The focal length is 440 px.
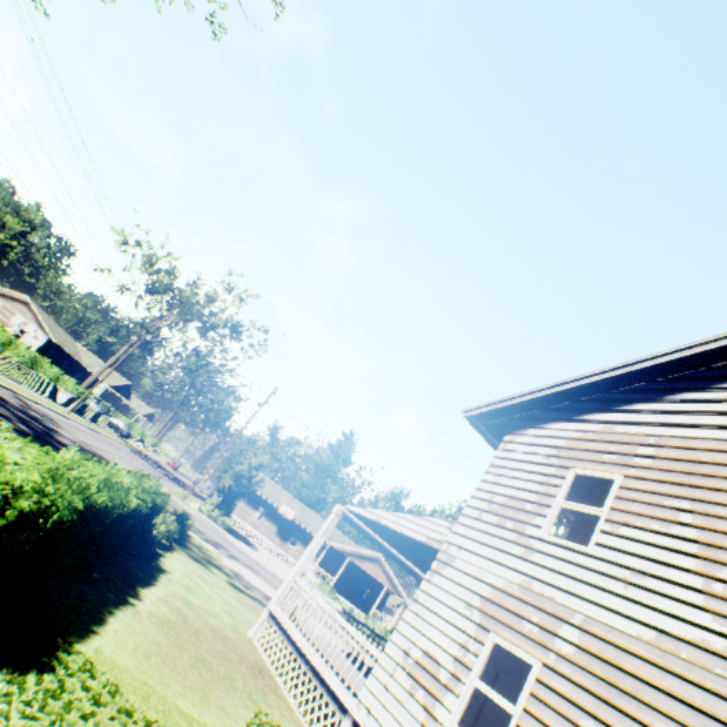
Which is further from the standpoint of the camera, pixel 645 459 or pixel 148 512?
pixel 148 512

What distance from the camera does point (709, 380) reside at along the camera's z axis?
8123 millimetres

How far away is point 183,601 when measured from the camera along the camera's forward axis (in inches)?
431

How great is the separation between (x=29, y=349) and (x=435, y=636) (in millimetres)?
48559

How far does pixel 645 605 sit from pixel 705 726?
148 cm

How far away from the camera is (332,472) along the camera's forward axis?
65.0 meters

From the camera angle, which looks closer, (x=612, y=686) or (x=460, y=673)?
(x=612, y=686)

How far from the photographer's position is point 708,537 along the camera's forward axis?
20.6 feet

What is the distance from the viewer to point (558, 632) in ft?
22.0

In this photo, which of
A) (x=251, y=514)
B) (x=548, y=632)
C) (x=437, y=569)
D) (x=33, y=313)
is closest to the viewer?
(x=548, y=632)

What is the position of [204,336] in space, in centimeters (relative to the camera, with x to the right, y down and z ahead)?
(-1942, -301, 5397)

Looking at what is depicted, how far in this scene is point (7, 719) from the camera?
3929 mm

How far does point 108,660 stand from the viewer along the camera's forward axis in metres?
6.03

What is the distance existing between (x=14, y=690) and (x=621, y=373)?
10.5 metres

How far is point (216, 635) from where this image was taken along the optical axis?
403 inches

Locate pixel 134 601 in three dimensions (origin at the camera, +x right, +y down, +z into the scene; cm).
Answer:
(-468, 488, 871)

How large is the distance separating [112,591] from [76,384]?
41.3 meters

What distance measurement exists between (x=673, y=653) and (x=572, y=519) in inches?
311

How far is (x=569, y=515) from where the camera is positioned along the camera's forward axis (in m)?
13.0

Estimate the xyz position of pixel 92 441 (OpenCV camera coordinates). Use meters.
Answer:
(-18.85, 5.56, 30.37)

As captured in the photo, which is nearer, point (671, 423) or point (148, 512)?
point (671, 423)

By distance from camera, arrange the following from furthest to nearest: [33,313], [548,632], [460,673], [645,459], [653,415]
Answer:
[33,313] > [653,415] > [645,459] > [460,673] > [548,632]

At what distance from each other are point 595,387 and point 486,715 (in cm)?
785
